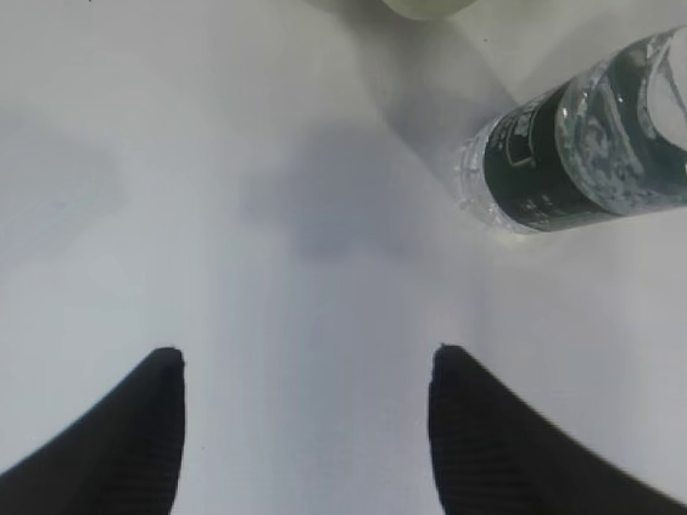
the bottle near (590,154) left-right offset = right by 9.2 cm
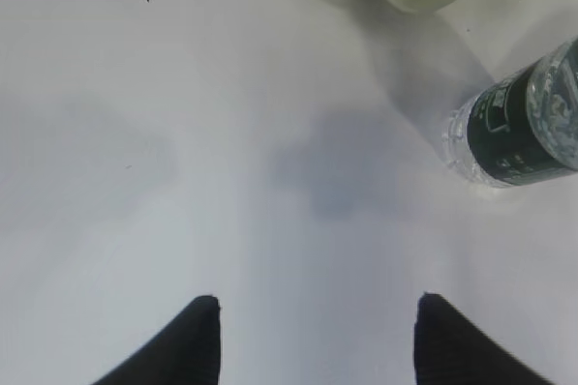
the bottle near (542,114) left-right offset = right by 9.2 cm
